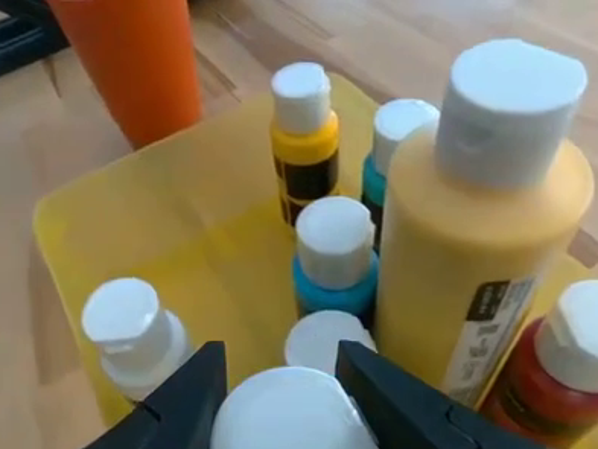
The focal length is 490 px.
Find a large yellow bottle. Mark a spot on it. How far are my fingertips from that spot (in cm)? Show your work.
Where the fingertips would meet: pixel (287, 357), depth ≈ 10.9 cm
Large yellow bottle: pixel (489, 197), depth ≈ 11.6 cm
Ahead = object depth − fingertip depth = 11.6 − 10.9 = 0.7 cm
Right of the fingertips ≈ 4.8 cm
Down from the fingertips ≈ -3.7 cm
Straight-line distance = √(ahead² + right² + down²) = √(0.7² + 4.8² + (-3.7)²) = 6.1 cm
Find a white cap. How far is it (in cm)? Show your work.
Location: (515, 90)
Opposite edges: (481, 183), (530, 44)
Size in pixels = √((530 − 481)² + (183 − 44)²) = 147 px
True size ≈ 3.2 cm
Depth = focal length × true size ÷ size in pixels = 490 × 3.2 ÷ 147 = 10.7 cm
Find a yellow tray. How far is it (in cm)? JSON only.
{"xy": [166, 219], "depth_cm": 30.2}
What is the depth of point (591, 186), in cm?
11.8
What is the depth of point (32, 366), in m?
0.282
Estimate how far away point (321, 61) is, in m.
0.408
